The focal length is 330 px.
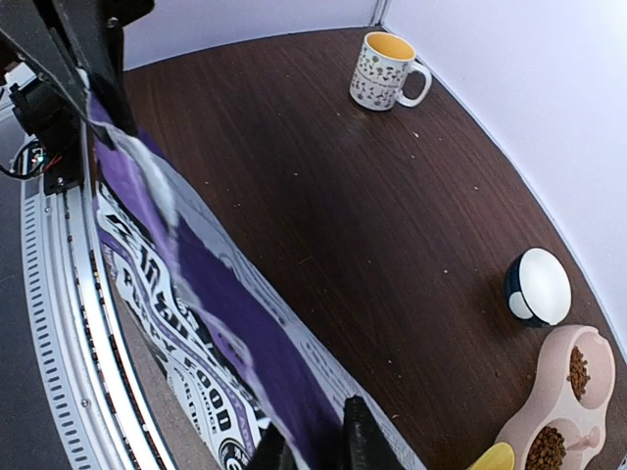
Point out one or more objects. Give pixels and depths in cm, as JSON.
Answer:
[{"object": "mug", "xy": [384, 70], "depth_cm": 47.7}]

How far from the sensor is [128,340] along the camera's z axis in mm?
329

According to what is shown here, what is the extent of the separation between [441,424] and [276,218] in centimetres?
33.7

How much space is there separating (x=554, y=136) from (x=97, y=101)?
2.166 ft

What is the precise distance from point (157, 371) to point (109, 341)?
7.1 cm

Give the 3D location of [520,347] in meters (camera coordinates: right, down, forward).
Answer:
(0.295, 0.166, 0.403)

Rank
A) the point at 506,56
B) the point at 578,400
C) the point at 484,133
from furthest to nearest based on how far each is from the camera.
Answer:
the point at 484,133
the point at 506,56
the point at 578,400

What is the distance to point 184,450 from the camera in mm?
286

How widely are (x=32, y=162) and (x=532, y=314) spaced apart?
30.98 inches

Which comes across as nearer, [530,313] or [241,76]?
[530,313]

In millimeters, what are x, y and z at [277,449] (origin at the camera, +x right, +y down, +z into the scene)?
(-9, 48, 63)

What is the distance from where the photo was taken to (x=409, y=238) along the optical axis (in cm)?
45.1

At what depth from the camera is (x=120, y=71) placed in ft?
0.39

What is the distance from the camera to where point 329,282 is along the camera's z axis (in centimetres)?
40.4

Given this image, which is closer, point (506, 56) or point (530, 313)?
point (530, 313)

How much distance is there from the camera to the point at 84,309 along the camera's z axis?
0.33 meters

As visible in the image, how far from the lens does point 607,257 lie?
45.1 centimetres

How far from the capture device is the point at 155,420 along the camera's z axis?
294mm
